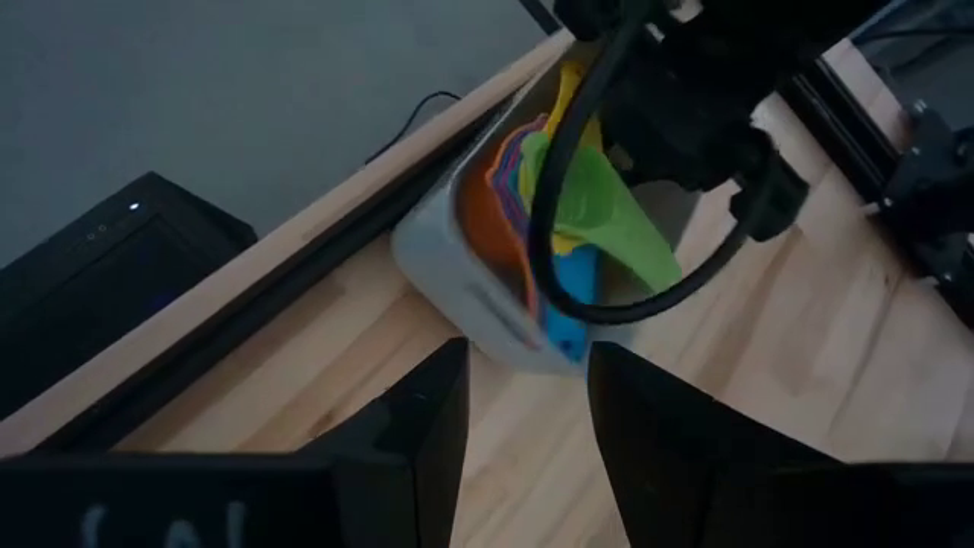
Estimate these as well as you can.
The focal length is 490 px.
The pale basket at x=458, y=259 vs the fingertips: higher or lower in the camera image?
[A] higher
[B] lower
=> A
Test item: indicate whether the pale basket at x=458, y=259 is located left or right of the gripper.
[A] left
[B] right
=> A
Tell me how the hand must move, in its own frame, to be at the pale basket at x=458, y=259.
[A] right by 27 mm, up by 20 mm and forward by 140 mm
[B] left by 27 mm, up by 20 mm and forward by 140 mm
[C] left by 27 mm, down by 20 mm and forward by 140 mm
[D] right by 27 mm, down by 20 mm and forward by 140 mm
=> C
